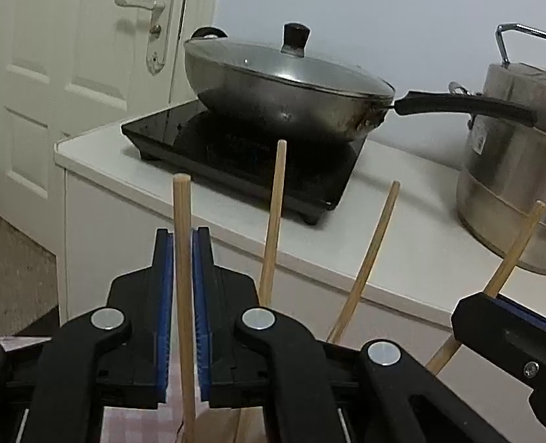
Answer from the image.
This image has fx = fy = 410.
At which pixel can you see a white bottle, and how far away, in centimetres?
I can't tell, because I don't see any white bottle.
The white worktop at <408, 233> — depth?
It's about 49.6 cm away.
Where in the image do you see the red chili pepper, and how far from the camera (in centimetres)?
No red chili pepper in view, so I can't say.
